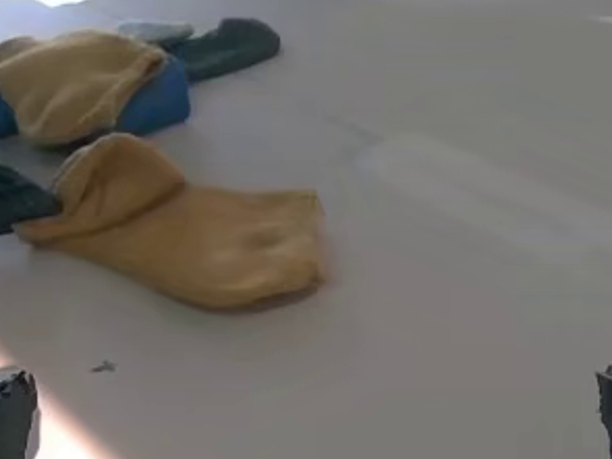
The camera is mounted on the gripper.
Q1. In this picture, how far from the camera is the point at <546, 204>?
A1. The camera is 39.5 cm from the point at <546, 204>.

Q2. Which one's nearer, the point at <137, 356> or the point at <534, 208>?
A2. The point at <137, 356> is in front.

Q3. 60 cm: is the point at <364, 252> farther than that from the camera? Yes or no?
A3. No

Q4. I want to know how far the point at <59, 235> is from the camera.
A4. Around 36.5 cm.

Q5. Pick the nearer of the point at <299, 345> and the point at <17, 229>.
A5. The point at <299, 345>, I think.

Q6. How much is the distance from the point at <546, 204> to the point at <299, 345>?
A6. Just about 15.5 cm.

Q7. how far is the point at <364, 252> from the point at <17, 229> in real life
A7. Roughly 15.6 cm in a straight line.

